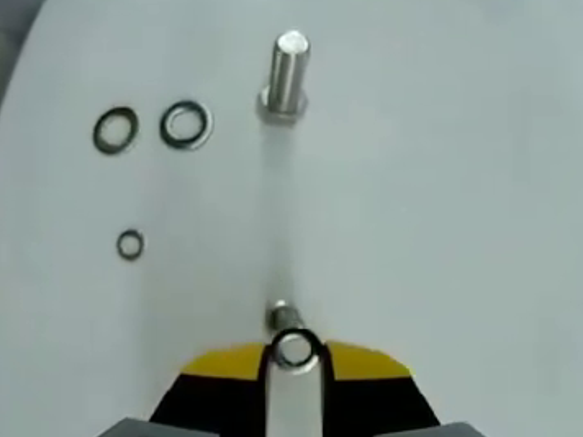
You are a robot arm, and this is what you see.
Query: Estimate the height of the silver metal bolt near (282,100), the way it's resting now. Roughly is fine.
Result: 65 millimetres
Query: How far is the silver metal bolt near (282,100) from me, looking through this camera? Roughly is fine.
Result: 204 millimetres
